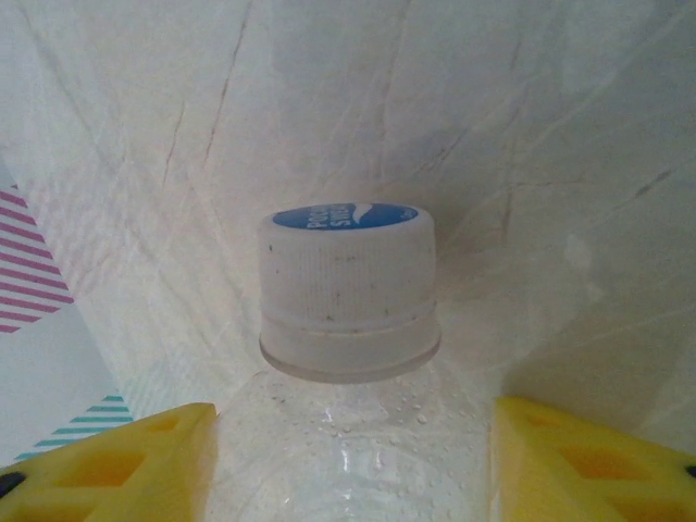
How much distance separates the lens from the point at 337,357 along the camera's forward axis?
0.072m

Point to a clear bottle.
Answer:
(348, 326)

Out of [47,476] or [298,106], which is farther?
[298,106]

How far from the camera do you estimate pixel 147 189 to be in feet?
0.482

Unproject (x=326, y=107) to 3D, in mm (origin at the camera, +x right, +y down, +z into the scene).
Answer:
(-3, -31, 86)

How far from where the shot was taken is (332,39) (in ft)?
0.257

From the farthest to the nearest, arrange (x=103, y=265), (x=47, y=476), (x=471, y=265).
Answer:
(x=103, y=265), (x=471, y=265), (x=47, y=476)

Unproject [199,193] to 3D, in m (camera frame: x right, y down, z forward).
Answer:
(-0.043, -0.021, 0.128)

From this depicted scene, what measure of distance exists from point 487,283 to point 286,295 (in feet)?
0.127

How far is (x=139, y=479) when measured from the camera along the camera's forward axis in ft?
0.202

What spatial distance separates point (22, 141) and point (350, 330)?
0.689 ft

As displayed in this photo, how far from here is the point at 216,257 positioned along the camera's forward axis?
0.140 m

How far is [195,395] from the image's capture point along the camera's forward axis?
0.216 metres

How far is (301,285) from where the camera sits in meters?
0.071

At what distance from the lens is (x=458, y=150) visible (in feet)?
0.242

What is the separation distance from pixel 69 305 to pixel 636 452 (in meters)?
0.337

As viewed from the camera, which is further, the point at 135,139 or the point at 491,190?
the point at 135,139

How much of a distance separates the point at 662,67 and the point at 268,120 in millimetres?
73
